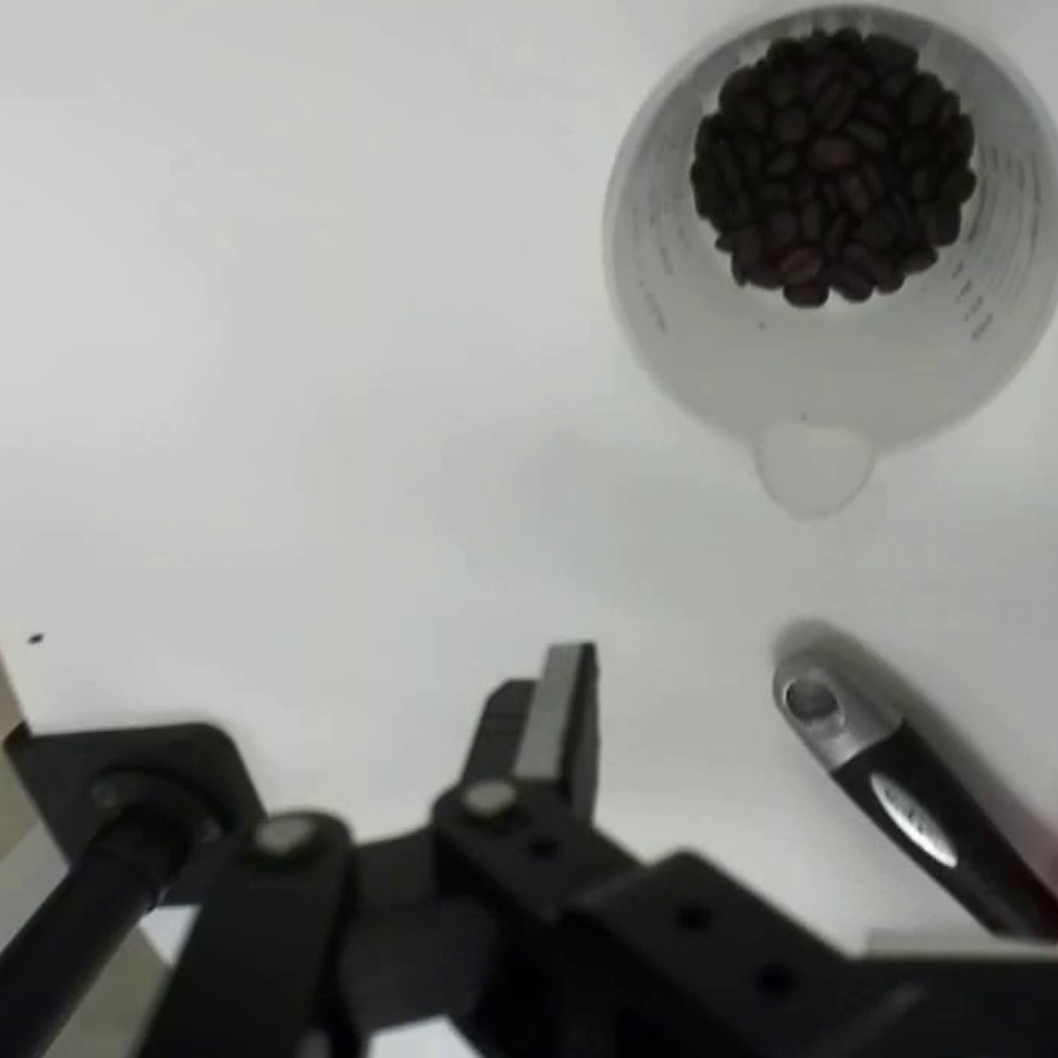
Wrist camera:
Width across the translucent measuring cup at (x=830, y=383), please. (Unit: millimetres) 114 millimetres
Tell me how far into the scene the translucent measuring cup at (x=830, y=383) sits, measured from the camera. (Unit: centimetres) 29.8 centimetres
